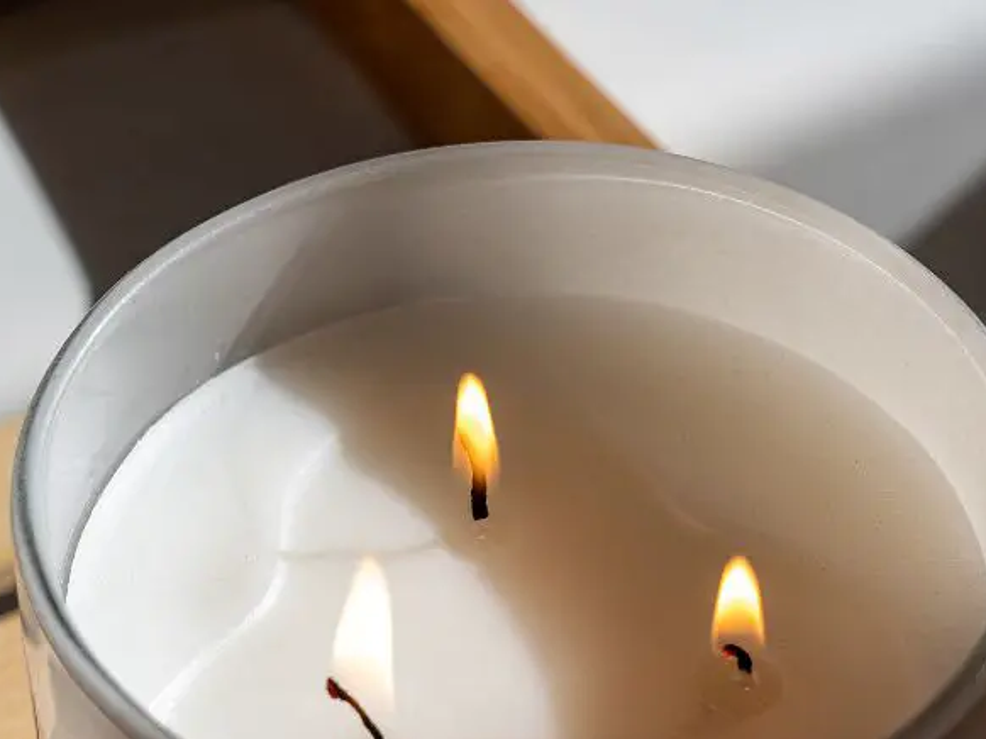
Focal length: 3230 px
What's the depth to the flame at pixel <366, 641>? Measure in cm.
34.0cm.
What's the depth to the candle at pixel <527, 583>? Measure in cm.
35.0cm.
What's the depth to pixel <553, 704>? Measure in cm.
33.5cm.
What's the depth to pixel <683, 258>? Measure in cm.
35.8cm.
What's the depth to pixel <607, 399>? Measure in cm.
36.7cm.
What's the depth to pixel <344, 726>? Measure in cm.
33.0cm.
